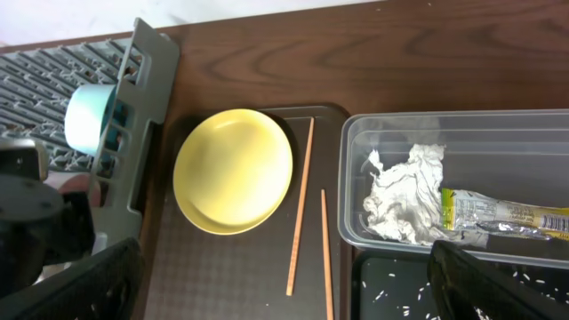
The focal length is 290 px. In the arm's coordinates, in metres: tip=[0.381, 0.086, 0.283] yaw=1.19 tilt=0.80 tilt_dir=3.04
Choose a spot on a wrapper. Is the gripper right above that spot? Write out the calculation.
Wrapper: at (498, 213)
Spot straight below the gripper: (347, 260)
Error right in the image ~ 0.161 m
Error up in the image ~ 0.046 m
Image right, in the arm's axes = (cos(yaw), sin(yaw)) = (cos(1.19), sin(1.19)) = (0.372, 0.928)
Image up, in the arm's axes = (-sin(yaw), cos(yaw)) = (-0.928, 0.372)
Move = error right * image right + error up * image up = 0.161 * (0.372, 0.928) + 0.046 * (-0.928, 0.372) = (0.017, 0.167) m
New position = tip + move = (0.381, 0.086) + (0.017, 0.167) = (0.398, 0.253) m
Distance to move = sqrt(0.017**2 + 0.167**2) = 0.168 m
Lined up (within 0.02 m)? 0.168 >= 0.02, so no
